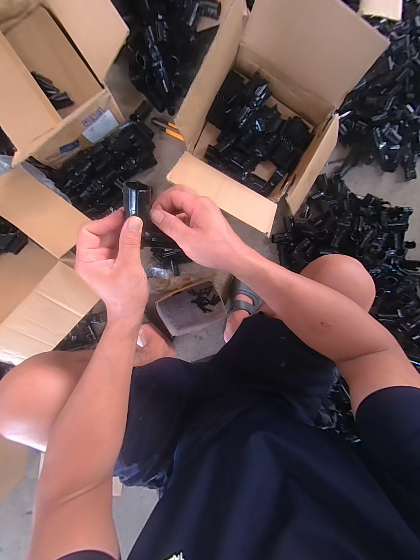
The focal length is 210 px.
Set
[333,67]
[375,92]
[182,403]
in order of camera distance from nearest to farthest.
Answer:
[182,403], [333,67], [375,92]

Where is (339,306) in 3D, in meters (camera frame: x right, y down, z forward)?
(0.176, 0.035, 0.289)

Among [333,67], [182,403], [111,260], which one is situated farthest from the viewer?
[333,67]

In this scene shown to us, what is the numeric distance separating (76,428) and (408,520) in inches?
13.11

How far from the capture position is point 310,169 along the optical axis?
0.64 m

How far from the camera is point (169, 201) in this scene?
0.28m

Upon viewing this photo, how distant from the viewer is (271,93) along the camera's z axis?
25.06 inches

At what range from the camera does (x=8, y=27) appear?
22.95 inches

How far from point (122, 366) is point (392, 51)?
1.13 metres

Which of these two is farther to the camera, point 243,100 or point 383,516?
point 243,100

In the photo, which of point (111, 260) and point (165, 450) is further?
point (165, 450)

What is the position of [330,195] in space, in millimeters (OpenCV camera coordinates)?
(413, -290, 735)

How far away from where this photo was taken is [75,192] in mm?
658

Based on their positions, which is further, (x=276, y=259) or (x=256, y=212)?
(x=276, y=259)

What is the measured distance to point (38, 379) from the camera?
11.79 inches

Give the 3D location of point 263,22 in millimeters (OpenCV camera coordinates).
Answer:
(130, -625, 518)

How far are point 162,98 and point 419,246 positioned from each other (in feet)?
3.53

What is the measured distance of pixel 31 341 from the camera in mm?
568

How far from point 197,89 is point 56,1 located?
427 millimetres

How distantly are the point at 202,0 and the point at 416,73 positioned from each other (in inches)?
28.16

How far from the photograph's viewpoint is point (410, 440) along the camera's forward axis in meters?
0.20

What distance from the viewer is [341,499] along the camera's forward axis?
0.610 ft

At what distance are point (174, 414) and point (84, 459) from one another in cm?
19.9
